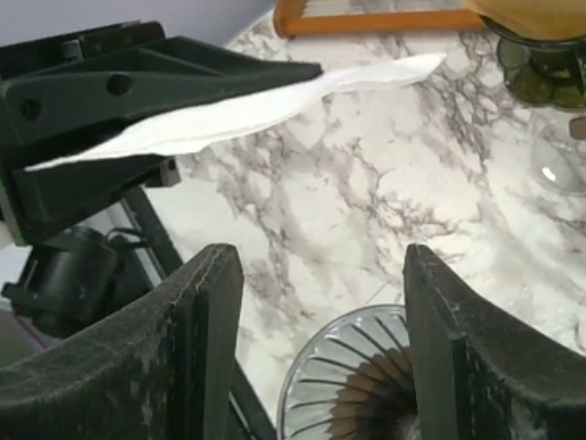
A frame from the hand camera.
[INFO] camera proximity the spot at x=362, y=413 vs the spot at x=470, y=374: The spot at x=470, y=374.
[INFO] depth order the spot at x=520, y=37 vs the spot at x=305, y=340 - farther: The spot at x=305, y=340.
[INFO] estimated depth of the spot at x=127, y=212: 723 mm.
